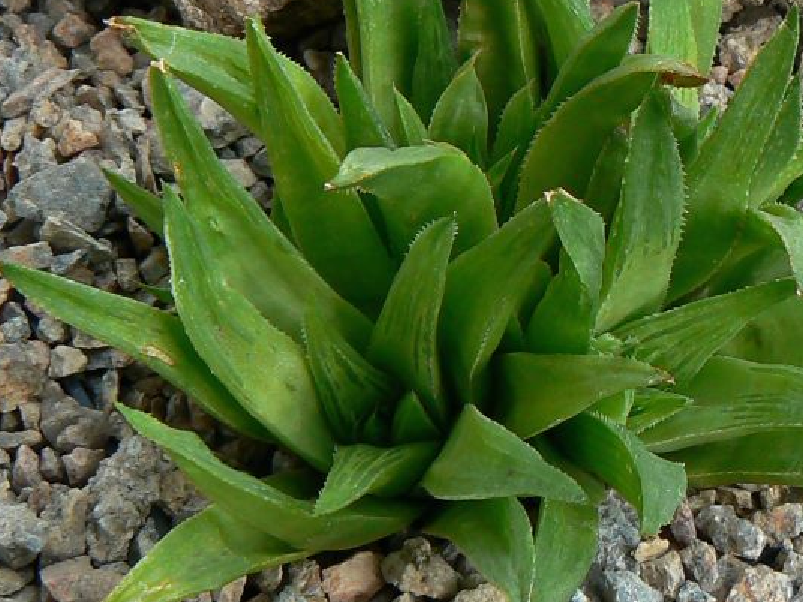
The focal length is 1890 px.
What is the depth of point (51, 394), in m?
0.335
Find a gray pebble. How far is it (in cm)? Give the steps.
Pixel: (65, 195)
Edges: (9, 196), (110, 193)
Size in the image = sqrt((110 - 9)^2 + (196 - 193)^2) = 101 px
Real size: about 1.9 cm
Depth = focal length * real size / size in the image = 1890 * 1.9 / 101 = 35.6 cm
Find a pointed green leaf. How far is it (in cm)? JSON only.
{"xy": [495, 0], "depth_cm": 34.1}
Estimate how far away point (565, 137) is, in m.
0.310
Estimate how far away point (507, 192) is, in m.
0.326
